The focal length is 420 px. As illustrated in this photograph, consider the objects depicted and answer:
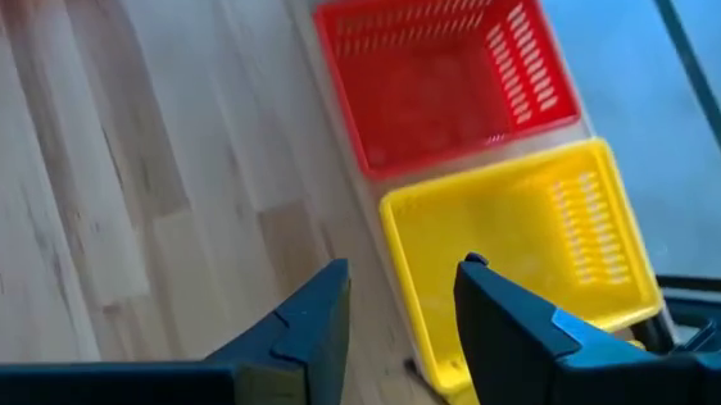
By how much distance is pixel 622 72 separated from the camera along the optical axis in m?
1.412

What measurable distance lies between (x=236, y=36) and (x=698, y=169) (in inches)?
64.95

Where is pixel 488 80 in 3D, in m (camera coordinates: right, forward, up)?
(0.105, 0.341, 0.101)

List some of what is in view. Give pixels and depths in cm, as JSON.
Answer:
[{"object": "yellow basket", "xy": [525, 247], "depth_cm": 31.2}]

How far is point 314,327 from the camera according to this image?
68 mm

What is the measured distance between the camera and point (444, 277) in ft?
1.005

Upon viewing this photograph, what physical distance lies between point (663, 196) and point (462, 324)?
1.599m

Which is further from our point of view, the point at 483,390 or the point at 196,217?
the point at 196,217

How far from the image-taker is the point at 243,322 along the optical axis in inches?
12.14

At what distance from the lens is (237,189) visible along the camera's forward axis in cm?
32.2

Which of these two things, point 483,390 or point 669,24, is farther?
point 669,24

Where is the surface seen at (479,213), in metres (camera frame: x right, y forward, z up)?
(0.089, 0.311, -0.008)

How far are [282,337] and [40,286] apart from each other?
30.8cm

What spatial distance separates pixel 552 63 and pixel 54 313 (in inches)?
14.98

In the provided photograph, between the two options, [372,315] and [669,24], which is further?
[669,24]

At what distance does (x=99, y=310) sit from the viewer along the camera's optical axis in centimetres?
29.2

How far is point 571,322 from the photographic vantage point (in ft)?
0.230

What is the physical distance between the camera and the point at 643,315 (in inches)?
9.67
